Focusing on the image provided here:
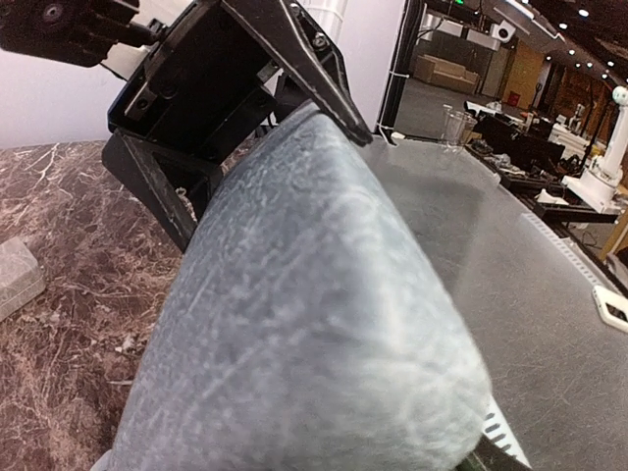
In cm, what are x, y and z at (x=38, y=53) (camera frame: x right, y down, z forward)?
(-9.2, -6.4, 7.9)

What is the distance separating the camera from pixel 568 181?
69.9 centimetres

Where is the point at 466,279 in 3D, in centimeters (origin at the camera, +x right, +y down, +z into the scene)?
(19.1, 5.0, 36.7)

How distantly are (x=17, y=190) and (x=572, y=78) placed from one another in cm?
548.9

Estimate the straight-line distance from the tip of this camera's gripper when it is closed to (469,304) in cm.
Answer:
29.8

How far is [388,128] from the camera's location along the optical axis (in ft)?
2.396

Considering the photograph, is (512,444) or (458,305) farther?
(458,305)

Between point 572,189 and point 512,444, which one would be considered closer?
point 512,444

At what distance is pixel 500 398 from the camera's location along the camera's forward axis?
0.238 m

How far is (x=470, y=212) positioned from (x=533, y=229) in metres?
0.140

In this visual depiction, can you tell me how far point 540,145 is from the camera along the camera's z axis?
2.653 metres

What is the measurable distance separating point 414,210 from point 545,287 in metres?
0.224

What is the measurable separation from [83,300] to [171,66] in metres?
0.241

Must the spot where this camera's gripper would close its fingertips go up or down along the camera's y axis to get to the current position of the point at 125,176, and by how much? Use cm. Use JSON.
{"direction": "up", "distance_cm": 8.0}

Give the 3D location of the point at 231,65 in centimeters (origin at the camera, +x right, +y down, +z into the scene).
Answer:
(-3.5, -8.0, 14.1)

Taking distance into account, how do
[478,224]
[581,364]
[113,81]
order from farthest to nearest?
[113,81] > [478,224] > [581,364]

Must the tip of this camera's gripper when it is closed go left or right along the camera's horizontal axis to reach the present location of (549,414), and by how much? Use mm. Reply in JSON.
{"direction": "right", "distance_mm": 221}

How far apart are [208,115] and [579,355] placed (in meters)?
0.434

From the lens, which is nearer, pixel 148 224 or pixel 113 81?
pixel 148 224

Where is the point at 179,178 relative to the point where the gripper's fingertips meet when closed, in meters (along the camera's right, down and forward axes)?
(-0.065, -0.083, 0.065)

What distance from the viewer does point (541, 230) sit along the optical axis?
51.4 centimetres

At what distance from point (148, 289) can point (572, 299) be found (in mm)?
529

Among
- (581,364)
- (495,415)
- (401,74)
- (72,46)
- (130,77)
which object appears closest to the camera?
(72,46)

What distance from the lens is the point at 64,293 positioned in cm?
26.1

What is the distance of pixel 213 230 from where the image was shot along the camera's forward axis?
101 mm

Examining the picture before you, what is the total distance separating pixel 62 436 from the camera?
16.2cm

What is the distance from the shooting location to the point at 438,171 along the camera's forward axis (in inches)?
24.72
